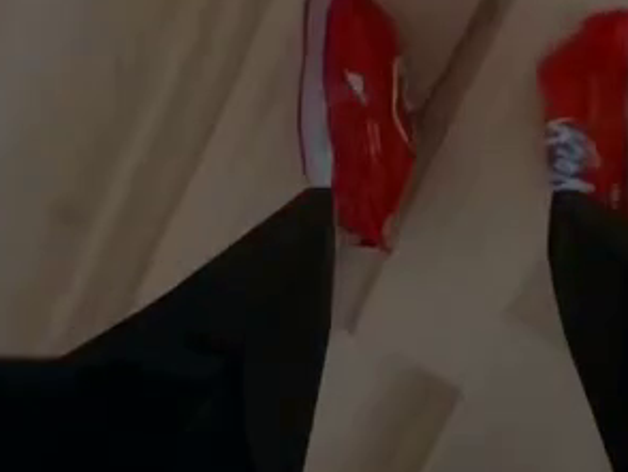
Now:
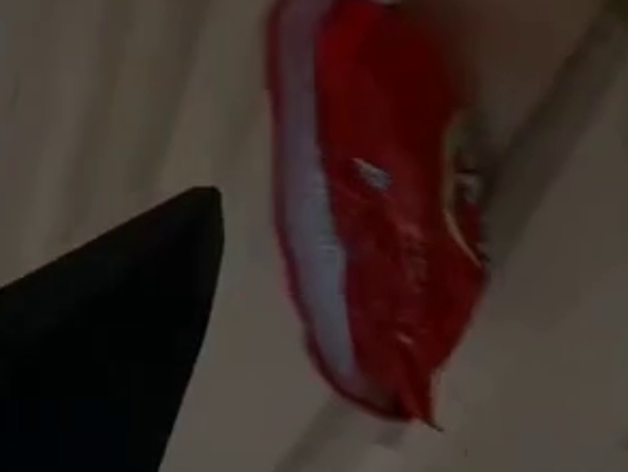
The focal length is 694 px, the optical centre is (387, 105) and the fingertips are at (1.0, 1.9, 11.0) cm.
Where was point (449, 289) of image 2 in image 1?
[393, 162]
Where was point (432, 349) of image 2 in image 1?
[385, 202]
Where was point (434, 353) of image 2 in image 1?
[386, 205]
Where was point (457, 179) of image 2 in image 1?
[399, 93]
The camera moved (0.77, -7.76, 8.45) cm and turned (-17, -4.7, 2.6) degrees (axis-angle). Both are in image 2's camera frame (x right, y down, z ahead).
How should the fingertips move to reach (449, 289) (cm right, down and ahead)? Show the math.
Same point in image 1: (393, 162)
Lens distortion: small
With the camera's turn undone = (393, 162) rotated by (17, 4.7, -2.6) degrees = (449, -48)
Shift in y = -48 - 289 = -337 px
Pixels from centre = -48 - 105 = -153 px
Depth = (focal length * move down - pixels from centre * move ahead) / shift = (694 * (-7.76) - (-153) * 8.45) / (-337) = (-5385.44 - (-1292.85)) / (-337) = -4092.59 / (-337) = 12.1 cm
Right of the camera = (x - centre x) * depth / focal length = (449 - 387) * 12.1 / 694 = 1.1 cm
Down from the camera = (y - centre y) * depth / focal length = (289 - 105) * 12.1 / 694 = 3.2 cm
Offset = (right, down, depth) - fingertips = (1.1, 3.2, 12.1) - (1.0, 1.9, 11.0) = (0.1, 1.3, 1.1) cm
Between the fingers? maybe
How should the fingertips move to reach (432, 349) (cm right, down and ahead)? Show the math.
Same point in image 1: (385, 202)
Lens distortion: small
With the camera's turn undone = (385, 202) rotated by (17, 4.7, -2.6) degrees = (442, -7)
Shift in y = -7 - 349 = -356 px
Pixels from centre = -7 - 105 = -112 px
Depth = (focal length * move down - pixels from centre * move ahead) / shift = (694 * (-7.76) - (-112) * 8.45) / (-356) = (-5385.44 - (-946.4)) / (-356) = -4439.04 / (-356) = 12.5 cm
Right of the camera = (x - centre x) * depth / focal length = (432 - 387) * 12.5 / 694 = 0.8 cm
Down from the camera = (y - centre y) * depth / focal length = (349 - 105) * 12.5 / 694 = 4.4 cm
Offset = (right, down, depth) - fingertips = (0.8, 4.4, 12.5) - (1.0, 1.9, 11.0) = (-0.2, 2.5, 1.5) cm
Between the fingers? no
